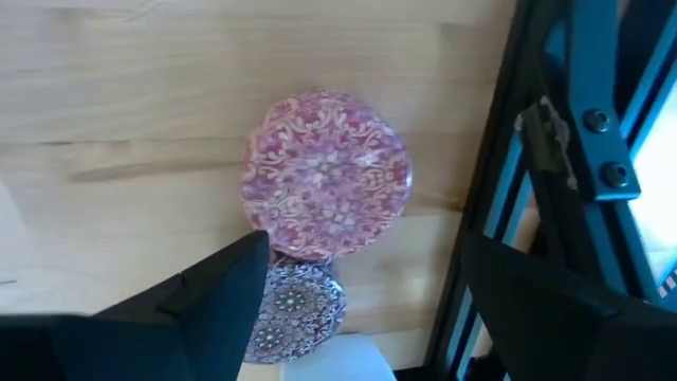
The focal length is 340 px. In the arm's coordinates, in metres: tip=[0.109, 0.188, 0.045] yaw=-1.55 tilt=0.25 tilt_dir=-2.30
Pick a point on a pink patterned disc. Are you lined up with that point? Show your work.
Pink patterned disc: at (326, 188)
Where the gripper would land: (355, 210)
Gap right in the image ≈ -0.011 m
Gap up in the image ≈ 0.009 m
Image right, in the arm's axes = (cos(yaw), sin(yaw)) = (cos(-1.55), sin(-1.55)) = (0.021, -1.000)
Image up, in the arm's axes = (-sin(yaw), cos(yaw)) = (1.000, 0.021)
Move = gap right × image right + gap up × image up = -0.011 × (0.021, -1.000) + 0.009 × (1.000, 0.021) = (0.009, 0.011) m
Target = tip + move = (0.109, 0.188) + (0.009, 0.011) = (0.118, 0.199) m
Length of the move = √(0.009² + 0.011²) = 0.014 m
Lined up (within 0.02 m)? 0.014 < 0.02, so yes
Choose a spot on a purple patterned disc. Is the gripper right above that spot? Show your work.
Purple patterned disc: at (302, 310)
Where the gripper would land: (355, 210)
Gap right in the image ≈ -0.022 m
Gap up in the image ≈ -0.050 m
Image right, in the arm's axes = (cos(yaw), sin(yaw)) = (cos(-1.55), sin(-1.55)) = (0.021, -1.000)
Image up, in the arm's axes = (-sin(yaw), cos(yaw)) = (1.000, 0.021)
Move = gap right × image right + gap up × image up = -0.022 × (0.021, -1.000) + (-0.050) × (1.000, 0.021) = (-0.050, 0.021) m
Target = tip + move = (0.109, 0.188) + (-0.050, 0.021) = (0.059, 0.209) m
Length of the move = √((-0.050)² + 0.021²) = 0.054 m
Lined up (within 0.02 m)? 0.054 ≥ 0.02, so no
